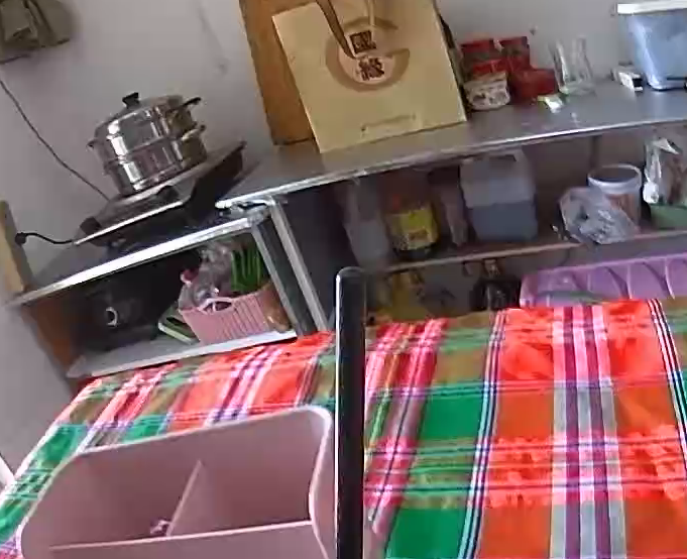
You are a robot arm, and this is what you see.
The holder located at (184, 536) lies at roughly 23 centimeters from the camera.
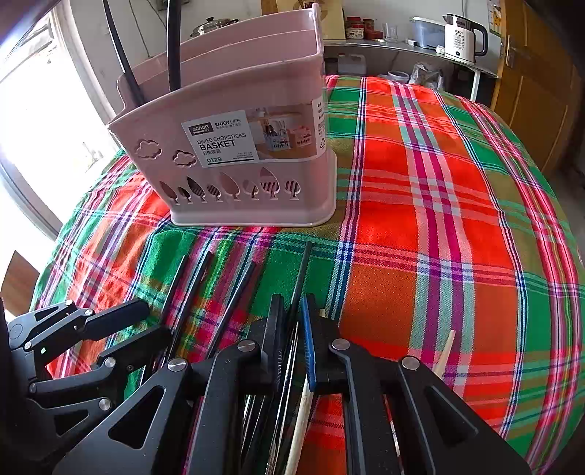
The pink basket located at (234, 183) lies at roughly 14 centimeters from the camera.
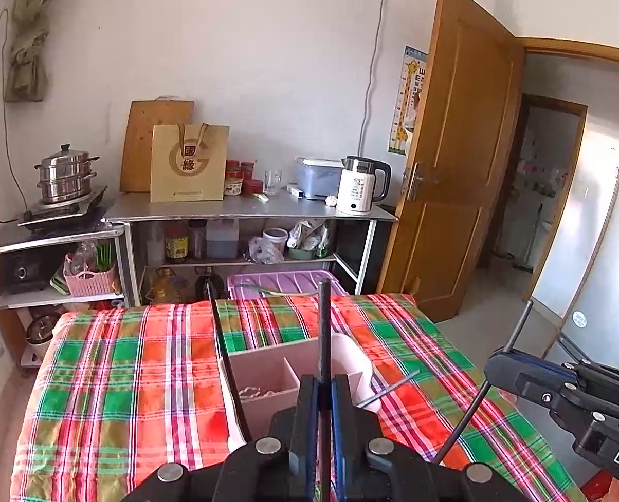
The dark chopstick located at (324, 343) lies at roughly 12 centimeters from the camera.
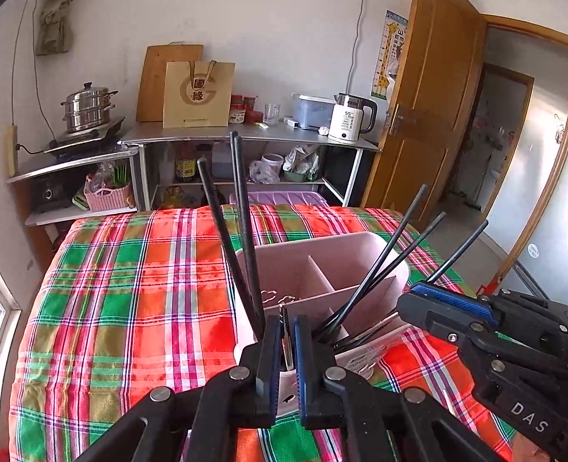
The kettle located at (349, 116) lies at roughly 108 centimeters from the camera.
